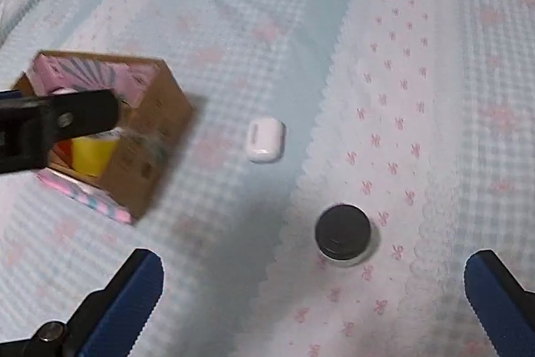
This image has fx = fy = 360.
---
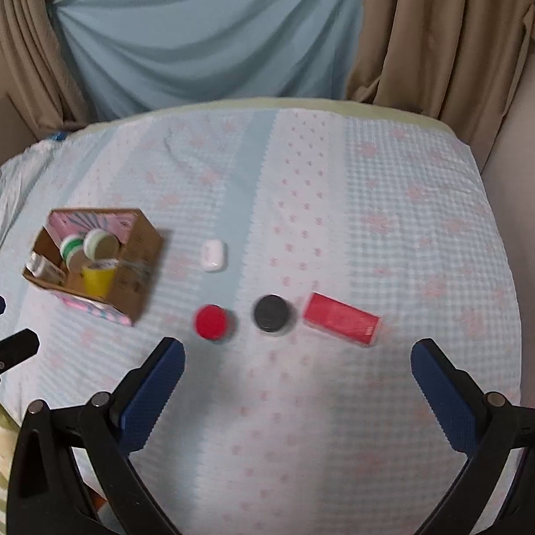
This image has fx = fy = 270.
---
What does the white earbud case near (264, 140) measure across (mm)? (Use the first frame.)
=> 42
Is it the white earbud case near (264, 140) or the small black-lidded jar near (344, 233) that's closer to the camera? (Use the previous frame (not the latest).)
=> small black-lidded jar
